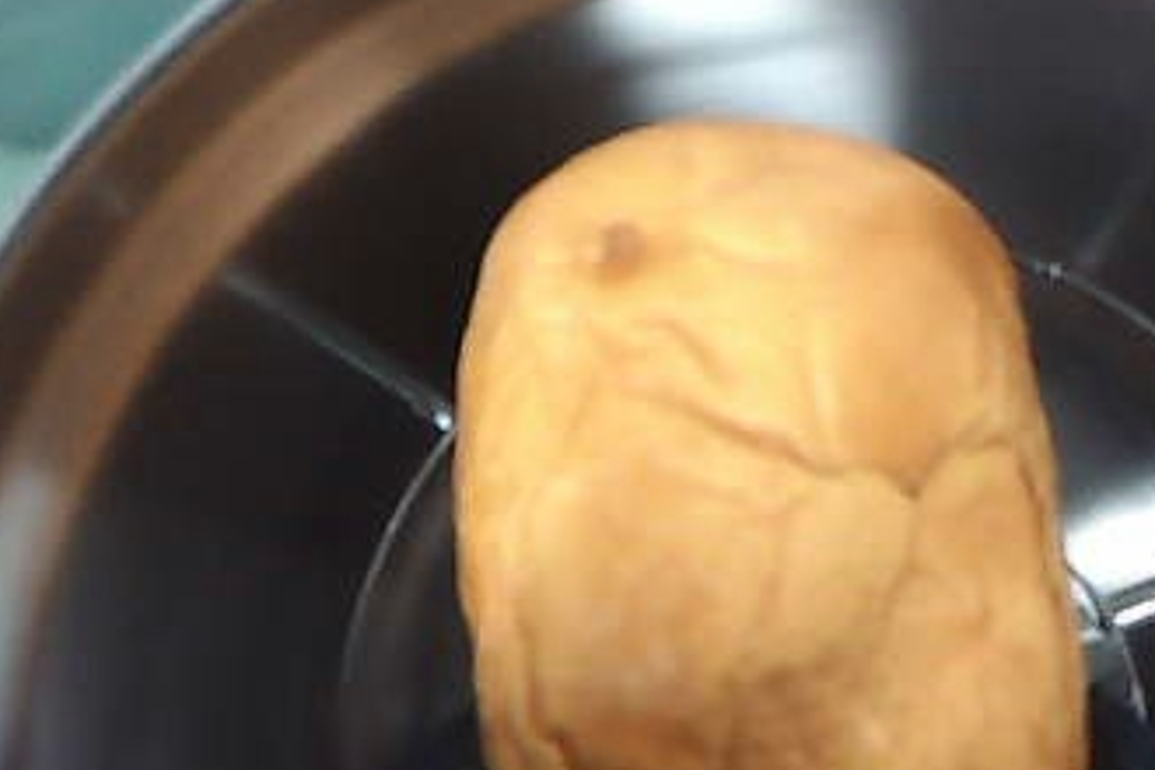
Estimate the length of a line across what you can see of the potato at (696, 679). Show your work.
True span ≈ 4.0 cm
Edge pixels: (477, 695), (1081, 652)
Span in the image = √((1081 - 477)² + (695 - 652)²) = 606 px
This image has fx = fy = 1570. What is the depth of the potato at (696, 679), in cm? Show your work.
Distance = focal length · true span / span in the image = 1570 · 4.0 / 606 = 10.4 cm
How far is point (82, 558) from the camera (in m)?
0.130
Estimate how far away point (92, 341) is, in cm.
12.6
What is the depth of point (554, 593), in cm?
10.2
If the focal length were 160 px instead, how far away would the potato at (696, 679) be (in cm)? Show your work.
Distance = focal length · true span / span in the image = 160 · 4.0 / 606 = 1.1 cm
